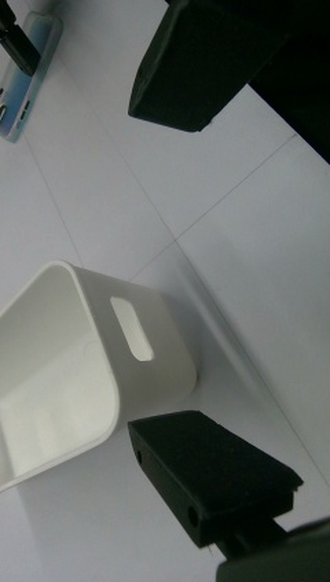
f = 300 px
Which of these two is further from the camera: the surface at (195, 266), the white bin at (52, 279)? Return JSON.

{"estimate": "surface at (195, 266)"}

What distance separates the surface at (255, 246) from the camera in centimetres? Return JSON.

{"estimate_cm": 19.9}

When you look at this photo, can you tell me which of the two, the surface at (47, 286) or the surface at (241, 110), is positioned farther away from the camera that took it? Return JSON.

{"estimate": "surface at (241, 110)"}

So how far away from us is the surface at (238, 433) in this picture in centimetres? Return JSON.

{"estimate_cm": 19.3}

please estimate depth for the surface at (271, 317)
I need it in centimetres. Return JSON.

{"estimate_cm": 18.9}

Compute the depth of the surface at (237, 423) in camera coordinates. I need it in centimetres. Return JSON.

{"estimate_cm": 19.4}

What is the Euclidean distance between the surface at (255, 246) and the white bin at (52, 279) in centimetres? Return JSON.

{"estimate_cm": 13.1}

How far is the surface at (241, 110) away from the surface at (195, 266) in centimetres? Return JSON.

{"estimate_cm": 11.8}

